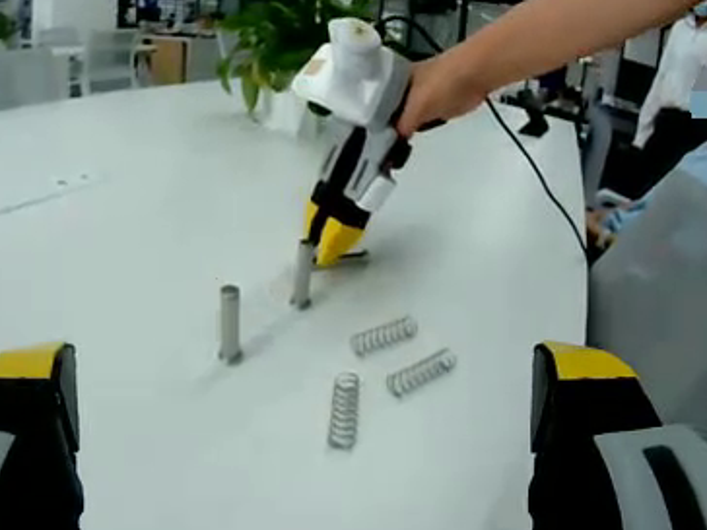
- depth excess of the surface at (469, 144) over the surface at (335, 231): 55.8 centimetres
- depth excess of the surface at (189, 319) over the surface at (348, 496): 9.5 centimetres
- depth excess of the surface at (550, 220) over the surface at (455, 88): 27.6 centimetres
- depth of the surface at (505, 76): 28.7 centimetres
